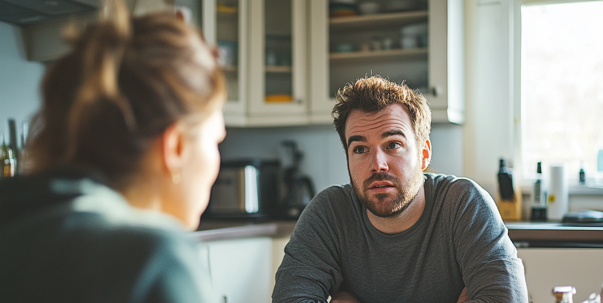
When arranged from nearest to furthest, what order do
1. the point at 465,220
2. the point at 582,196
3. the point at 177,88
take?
1. the point at 177,88
2. the point at 465,220
3. the point at 582,196

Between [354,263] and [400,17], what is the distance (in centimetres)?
164

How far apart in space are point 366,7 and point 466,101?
2.50 ft

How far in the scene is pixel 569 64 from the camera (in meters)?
2.81

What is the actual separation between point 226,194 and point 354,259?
1.39 m

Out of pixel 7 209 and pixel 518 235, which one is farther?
pixel 518 235

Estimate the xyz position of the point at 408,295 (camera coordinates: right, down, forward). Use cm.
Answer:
(28, 38, 137)

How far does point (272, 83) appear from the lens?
2812mm

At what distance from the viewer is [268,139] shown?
10.4 feet

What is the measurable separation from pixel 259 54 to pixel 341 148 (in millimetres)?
715

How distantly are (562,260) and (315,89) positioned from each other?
4.62 ft

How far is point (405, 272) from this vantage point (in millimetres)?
1396

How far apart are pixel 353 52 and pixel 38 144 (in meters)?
2.34

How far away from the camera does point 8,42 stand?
2295 millimetres

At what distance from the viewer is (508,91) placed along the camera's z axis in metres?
2.80

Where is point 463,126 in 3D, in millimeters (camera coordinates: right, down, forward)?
(898, -136, 2875)

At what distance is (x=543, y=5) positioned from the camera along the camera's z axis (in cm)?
282

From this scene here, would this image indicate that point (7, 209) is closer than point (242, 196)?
Yes

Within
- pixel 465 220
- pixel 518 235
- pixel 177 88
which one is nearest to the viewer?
pixel 177 88

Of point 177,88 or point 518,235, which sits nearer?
point 177,88

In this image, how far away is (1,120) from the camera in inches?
87.4

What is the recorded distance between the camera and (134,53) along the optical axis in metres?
0.52

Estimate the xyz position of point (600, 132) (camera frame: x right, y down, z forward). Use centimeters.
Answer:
(158, -10, 275)
